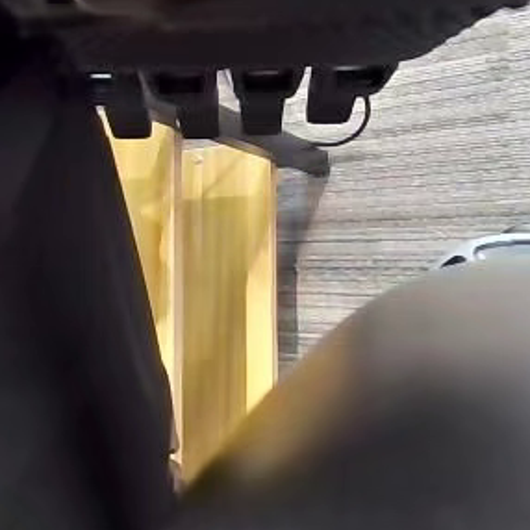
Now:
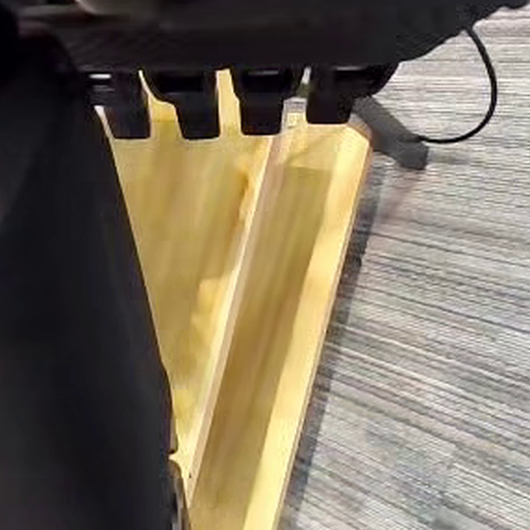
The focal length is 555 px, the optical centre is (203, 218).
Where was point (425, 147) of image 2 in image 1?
[323, 152]
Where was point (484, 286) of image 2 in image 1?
[408, 265]
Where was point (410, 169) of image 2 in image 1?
[317, 175]
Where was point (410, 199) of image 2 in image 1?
[324, 201]
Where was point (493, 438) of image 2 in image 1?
hidden
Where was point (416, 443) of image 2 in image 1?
hidden
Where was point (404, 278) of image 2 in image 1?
[338, 276]
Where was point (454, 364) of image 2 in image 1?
hidden
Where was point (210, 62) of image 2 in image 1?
on the gripper
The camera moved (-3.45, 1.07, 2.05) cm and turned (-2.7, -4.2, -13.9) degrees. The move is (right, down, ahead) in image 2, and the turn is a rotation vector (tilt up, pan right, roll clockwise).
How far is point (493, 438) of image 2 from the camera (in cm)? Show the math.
Same point in image 1: hidden, so can't triangulate
Depth by eye ≈ 52.8 cm
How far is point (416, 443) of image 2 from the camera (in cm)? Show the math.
Same point in image 1: hidden, so can't triangulate
Depth by eye ≈ 56.4 cm
